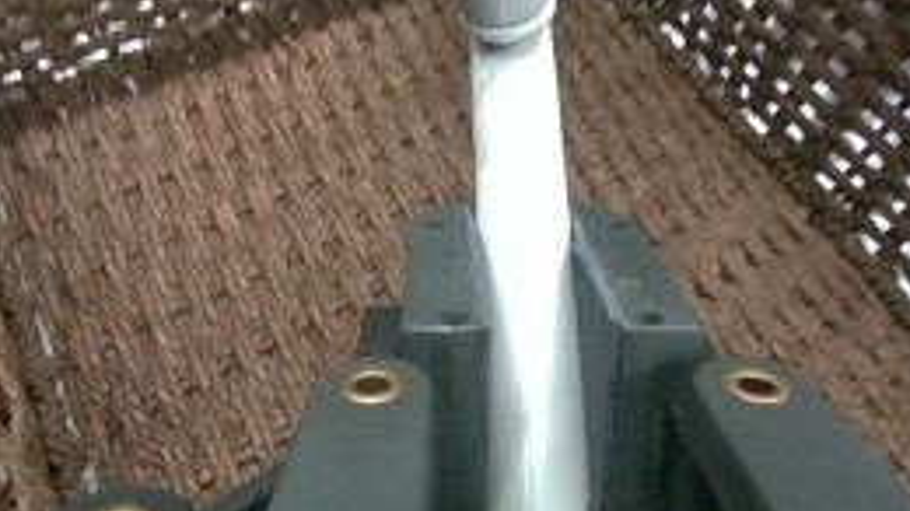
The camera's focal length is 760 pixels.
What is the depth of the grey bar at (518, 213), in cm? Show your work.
Actual span ≈ 1.3 cm
Endpoints: (479, 216), (570, 210)
Span in the image = √((570 − 479)² + (216 − 210)²) = 91 px
Distance = focal length × actual span ÷ span in the image = 760 × 1.3 ÷ 91 = 10.9 cm
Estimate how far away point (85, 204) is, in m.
0.250
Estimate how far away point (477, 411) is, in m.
0.080
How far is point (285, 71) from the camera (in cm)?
28.5
